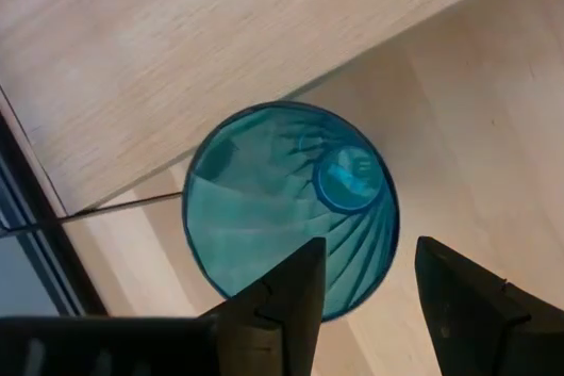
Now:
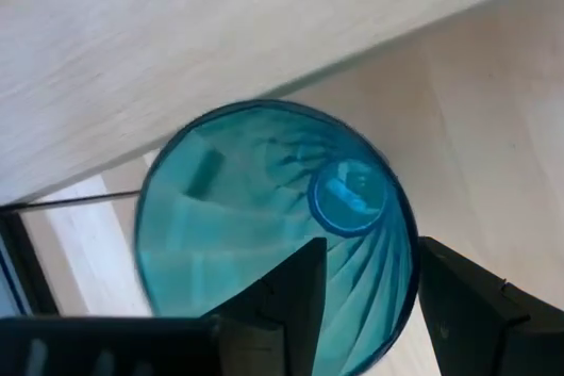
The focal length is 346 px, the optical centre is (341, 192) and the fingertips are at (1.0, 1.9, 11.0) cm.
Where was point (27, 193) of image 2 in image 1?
[95, 200]
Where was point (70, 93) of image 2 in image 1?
[127, 114]
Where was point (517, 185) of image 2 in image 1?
[500, 156]
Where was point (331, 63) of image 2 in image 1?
[328, 70]
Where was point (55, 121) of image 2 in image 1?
[117, 139]
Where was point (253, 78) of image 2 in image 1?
[267, 88]
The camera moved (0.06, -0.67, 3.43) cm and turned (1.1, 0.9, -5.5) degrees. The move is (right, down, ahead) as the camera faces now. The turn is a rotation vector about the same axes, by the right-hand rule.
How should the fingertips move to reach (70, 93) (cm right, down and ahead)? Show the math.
Match in image 1: (127, 114)
Lens distortion: small
Without the rotation = (127, 114) rotated by (-1.1, -0.9, 5.5) degrees = (129, 100)
Parallax in x = 129 - 70 = 59 px
Pixels from centre = 129 - 341 = -212 px
Depth = (focal length · move right - pixels from centre · move ahead) / parallax = (346 · 0.06 - (-212) · 3.43) / 59 = (20.76 - (-727.16)) / 59 = 747.92 / 59 = 12.7 cm
Right of the camera ≈ -10.1 cm
Down from the camera ≈ -3.7 cm
Offset = (right, down, depth) - fingertips = (-10.1, -3.7, 12.7) - (1.0, 1.9, 11.0) = (-11.1, -5.6, 1.7) cm
Is that point where the fingertips would close? no
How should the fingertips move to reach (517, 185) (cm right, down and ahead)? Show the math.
Match in image 1: (500, 156)
Lens distortion: small
Without the rotation = (500, 156) rotated by (-1.1, -0.9, 5.5) degrees = (496, 178)
Parallax in x = 496 - 517 = -21 px
Pixels from centre = 496 - 341 = 155 px
Depth = (focal length · move right - pixels from centre · move ahead) / parallax = (346 · 0.06 - 155 · 3.43) / (-21) = (20.76 - 531.65) / (-21) = -510.89 / (-21) = 24.3 cm
Right of the camera = (x - centre x) · depth / focal length = (517 - 341) · 24.3 / 346 = 12.4 cm
Down from the camera = (y - centre y) · depth / focal length = (185 - 192) · 24.3 / 346 = -0.5 cm
Offset = (right, down, depth) - fingertips = (12.4, -0.5, 24.3) - (1.0, 1.9, 11.0) = (11.4, -2.4, 13.3) cm
Is that point where the fingertips would close? no
